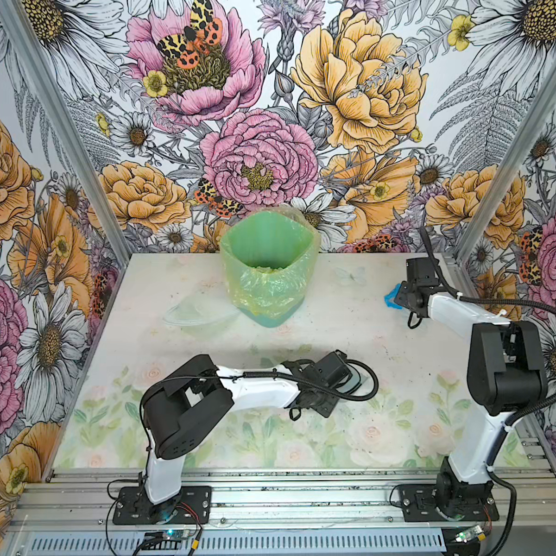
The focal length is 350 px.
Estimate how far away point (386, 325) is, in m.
1.081
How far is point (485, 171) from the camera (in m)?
1.038
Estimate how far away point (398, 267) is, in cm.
122.7
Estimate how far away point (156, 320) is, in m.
1.057
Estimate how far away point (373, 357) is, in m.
0.989
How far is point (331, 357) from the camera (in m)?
0.715
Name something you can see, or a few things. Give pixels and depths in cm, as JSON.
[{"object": "yellow plastic bin liner", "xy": [269, 255], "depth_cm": 107.3}, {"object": "green trash bin", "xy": [270, 256], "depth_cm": 107.2}, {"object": "aluminium front rail", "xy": [250, 502], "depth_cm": 76.4}]
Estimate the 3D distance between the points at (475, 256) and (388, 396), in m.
0.631
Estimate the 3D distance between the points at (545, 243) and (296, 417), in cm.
76.5
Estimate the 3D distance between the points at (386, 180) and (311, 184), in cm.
22.6
